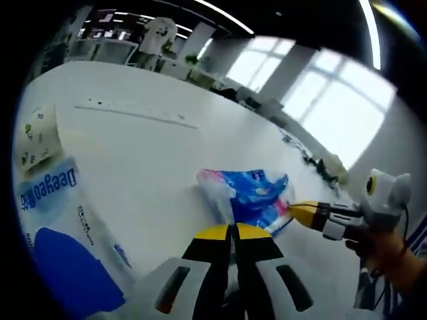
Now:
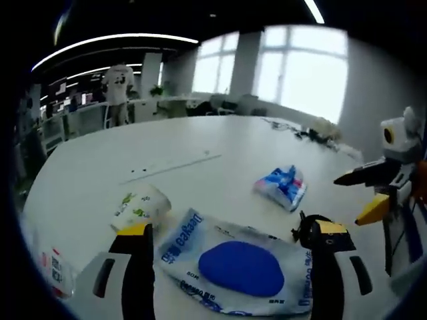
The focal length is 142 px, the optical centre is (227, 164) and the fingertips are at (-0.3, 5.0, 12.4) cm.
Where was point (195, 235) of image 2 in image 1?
[57, 198]
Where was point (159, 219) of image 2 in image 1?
[42, 150]
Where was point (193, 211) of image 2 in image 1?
[72, 163]
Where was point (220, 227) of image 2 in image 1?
[84, 212]
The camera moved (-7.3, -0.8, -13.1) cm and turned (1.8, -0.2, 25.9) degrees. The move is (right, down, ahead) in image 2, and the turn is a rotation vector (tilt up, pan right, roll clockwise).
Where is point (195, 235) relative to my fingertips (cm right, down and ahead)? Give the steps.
Same point in image 1: (57, 198)
Lens distortion: too large to triangulate
Depth by eye ≈ 17.6 cm
Right of the camera ≈ -4.4 cm
Down from the camera ≈ 9.8 cm
From the fingertips = (right, down, depth) − fingertips = (-4.4, 9.8, 17.6) − (-0.3, 5.0, 12.4) = (-4.1, 4.8, 5.2) cm
If I closed now, would that point be between the fingertips? no
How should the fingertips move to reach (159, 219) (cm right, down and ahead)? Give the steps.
Same point in image 1: (42, 150)
Lens distortion: too large to triangulate
Depth by eye ≈ 16.9 cm
Right of the camera ≈ -9.3 cm
Down from the camera ≈ 7.5 cm
From the fingertips = (right, down, depth) − fingertips = (-9.3, 7.5, 16.9) − (-0.3, 5.0, 12.4) = (-9.0, 2.5, 4.5) cm
If I closed now, would that point be between the fingertips? no
